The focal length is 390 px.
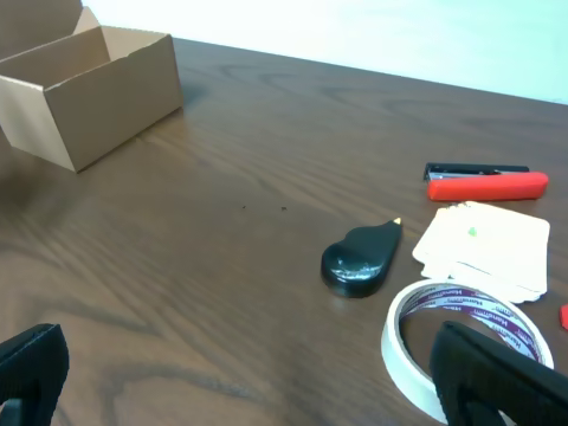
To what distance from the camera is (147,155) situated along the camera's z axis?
0.440 metres

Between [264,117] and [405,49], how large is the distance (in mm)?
250

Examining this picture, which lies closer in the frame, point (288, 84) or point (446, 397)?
point (446, 397)

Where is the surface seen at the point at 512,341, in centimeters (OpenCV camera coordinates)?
(14.5, 8.2, 25.8)

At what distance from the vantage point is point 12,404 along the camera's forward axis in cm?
7.7

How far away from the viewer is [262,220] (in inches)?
13.95

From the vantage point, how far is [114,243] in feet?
1.082

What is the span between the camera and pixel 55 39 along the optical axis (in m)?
0.869

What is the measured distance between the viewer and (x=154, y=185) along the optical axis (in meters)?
0.397

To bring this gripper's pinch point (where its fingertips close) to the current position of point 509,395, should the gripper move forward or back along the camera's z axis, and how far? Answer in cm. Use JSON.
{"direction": "back", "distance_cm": 2.4}

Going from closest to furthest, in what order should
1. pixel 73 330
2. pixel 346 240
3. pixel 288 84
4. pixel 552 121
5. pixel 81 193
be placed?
pixel 73 330 → pixel 346 240 → pixel 81 193 → pixel 552 121 → pixel 288 84

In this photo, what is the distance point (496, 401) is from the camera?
7.4cm

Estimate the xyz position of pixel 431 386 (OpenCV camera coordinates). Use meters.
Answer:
(0.079, 0.094, 0.216)

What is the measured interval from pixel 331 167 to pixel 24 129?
0.354m

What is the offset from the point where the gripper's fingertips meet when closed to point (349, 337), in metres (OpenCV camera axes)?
(0.053, 0.050, 0.171)

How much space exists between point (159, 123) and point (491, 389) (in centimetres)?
49.6

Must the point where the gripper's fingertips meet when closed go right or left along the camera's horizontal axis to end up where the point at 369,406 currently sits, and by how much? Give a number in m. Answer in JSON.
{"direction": "right", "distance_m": 0.060}

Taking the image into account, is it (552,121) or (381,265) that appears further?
(552,121)

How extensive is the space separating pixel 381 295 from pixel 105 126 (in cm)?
34.8

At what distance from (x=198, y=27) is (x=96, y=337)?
0.680m

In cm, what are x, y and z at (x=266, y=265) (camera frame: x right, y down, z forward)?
(-1.5, 4.3, 31.3)

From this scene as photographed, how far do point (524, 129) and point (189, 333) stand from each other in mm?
448

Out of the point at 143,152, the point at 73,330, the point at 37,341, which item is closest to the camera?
the point at 37,341

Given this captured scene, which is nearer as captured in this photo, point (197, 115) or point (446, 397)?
point (446, 397)

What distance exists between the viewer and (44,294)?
0.940 ft

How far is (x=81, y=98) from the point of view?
384 millimetres

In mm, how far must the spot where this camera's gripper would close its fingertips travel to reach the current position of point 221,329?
182
